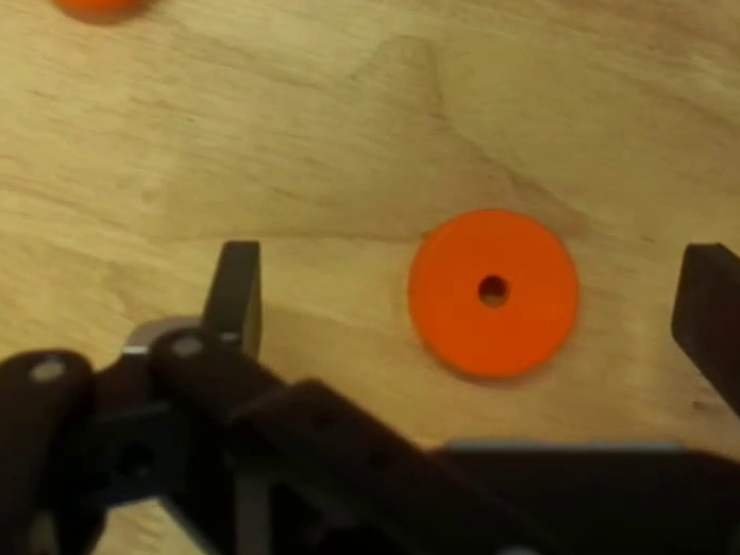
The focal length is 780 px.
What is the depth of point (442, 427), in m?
0.177
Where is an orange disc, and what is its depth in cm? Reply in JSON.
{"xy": [494, 278], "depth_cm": 17.5}
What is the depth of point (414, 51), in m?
0.188
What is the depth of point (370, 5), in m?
0.189
